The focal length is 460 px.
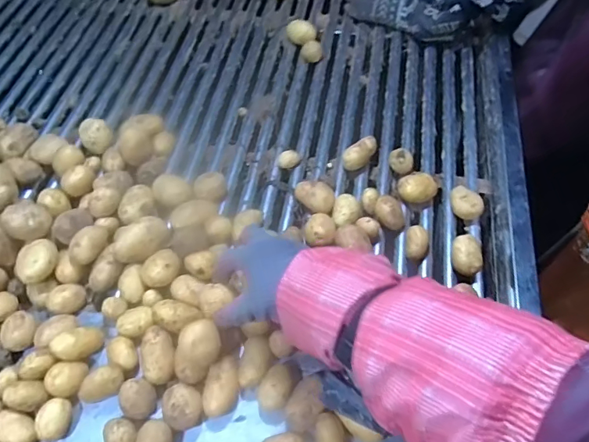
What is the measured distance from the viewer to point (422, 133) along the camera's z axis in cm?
69.8

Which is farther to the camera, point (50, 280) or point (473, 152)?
point (473, 152)

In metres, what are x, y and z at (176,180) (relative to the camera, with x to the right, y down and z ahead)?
(-0.158, -0.055, 0.610)

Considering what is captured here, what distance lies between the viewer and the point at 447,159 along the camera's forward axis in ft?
2.183

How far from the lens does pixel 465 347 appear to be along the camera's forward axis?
0.282 m

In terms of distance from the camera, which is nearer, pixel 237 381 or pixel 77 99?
pixel 237 381

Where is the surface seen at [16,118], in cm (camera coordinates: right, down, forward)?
(-43.6, -16.1, 71.7)

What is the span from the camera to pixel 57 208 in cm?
57.1

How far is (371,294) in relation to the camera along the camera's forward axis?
36.5cm

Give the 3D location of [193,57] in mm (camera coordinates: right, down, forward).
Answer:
(-178, -288, 805)

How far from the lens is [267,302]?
430 mm

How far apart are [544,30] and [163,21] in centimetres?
65.6

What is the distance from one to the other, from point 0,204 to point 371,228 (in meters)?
0.467

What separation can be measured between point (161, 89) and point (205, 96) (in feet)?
0.264

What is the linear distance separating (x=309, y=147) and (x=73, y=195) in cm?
33.3

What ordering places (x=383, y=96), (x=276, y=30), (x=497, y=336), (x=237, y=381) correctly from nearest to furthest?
(x=497, y=336) → (x=237, y=381) → (x=383, y=96) → (x=276, y=30)

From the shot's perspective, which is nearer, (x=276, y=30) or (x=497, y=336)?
(x=497, y=336)

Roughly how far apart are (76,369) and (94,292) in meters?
0.099

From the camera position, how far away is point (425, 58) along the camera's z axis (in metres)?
0.782

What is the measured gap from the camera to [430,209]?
24.18 inches

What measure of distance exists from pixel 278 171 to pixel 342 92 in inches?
7.56

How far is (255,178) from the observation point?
65.7 cm

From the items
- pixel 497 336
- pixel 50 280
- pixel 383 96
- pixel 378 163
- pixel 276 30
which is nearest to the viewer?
pixel 497 336
